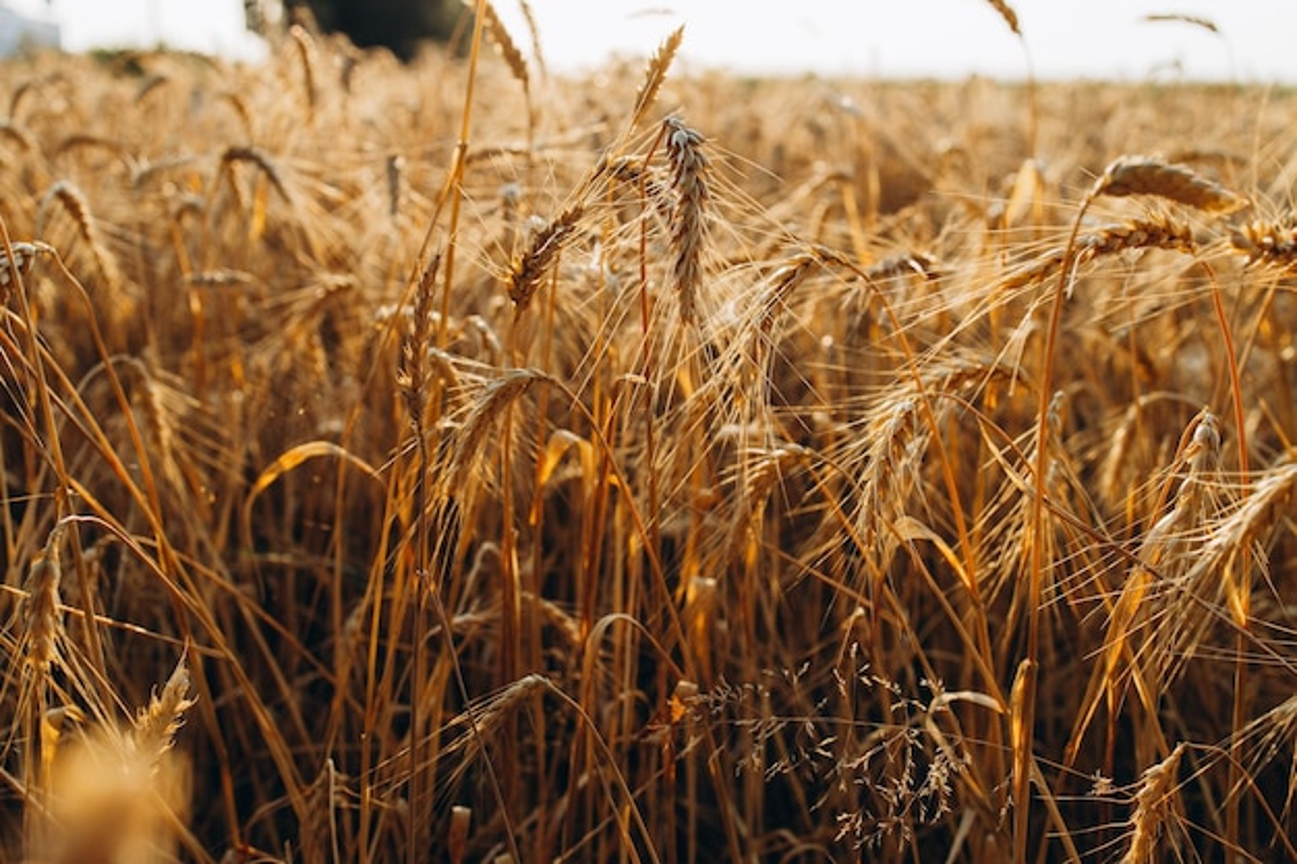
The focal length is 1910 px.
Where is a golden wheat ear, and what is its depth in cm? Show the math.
Position in the image: (1167, 185)
Edge pixels: (1103, 173), (1248, 202)
Span in pixels = √((1248 - 1103)² + (202 - 173)²) = 148 px
Actual span ≈ 6.5 cm
Distance = focal length × actual span / span in pixels = 1910 × 6.5 / 148 = 83.9 cm
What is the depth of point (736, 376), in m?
0.914
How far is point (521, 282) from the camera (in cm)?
91.5
